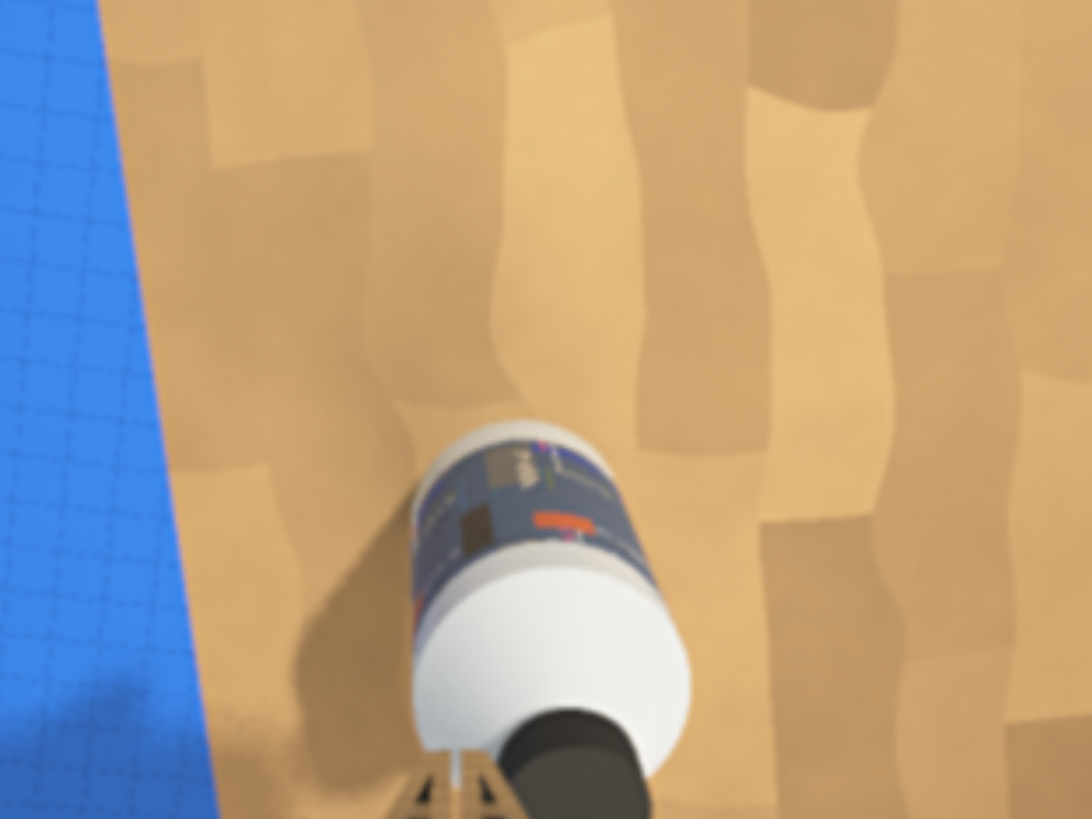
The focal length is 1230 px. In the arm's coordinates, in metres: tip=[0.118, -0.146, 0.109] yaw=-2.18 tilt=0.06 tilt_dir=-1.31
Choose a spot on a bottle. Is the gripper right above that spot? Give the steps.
Bottle: pixel (544, 638)
Spot straight below the gripper: (429, 332)
Offset right in the image ≈ 0.023 m
Offset up in the image ≈ -0.036 m
Image right, in the arm's axes = (cos(yaw), sin(yaw)) = (cos(-2.18), sin(-2.18)) = (-0.572, -0.820)
Image up, in the arm's axes = (-sin(yaw), cos(yaw)) = (0.820, -0.572)
Move = offset right · image right + offset up · image up = 0.023 · (-0.572, -0.820) + (-0.036) · (0.820, -0.572) = (-0.043, 0.002) m
New position = tip + move = (0.118, -0.146) + (-0.043, 0.002) = (0.075, -0.144) m
Distance to move = √((-0.043)² + 0.002²) = 0.043 m
Lined up (within 0.02 m)? 0.043 ≥ 0.02, so no
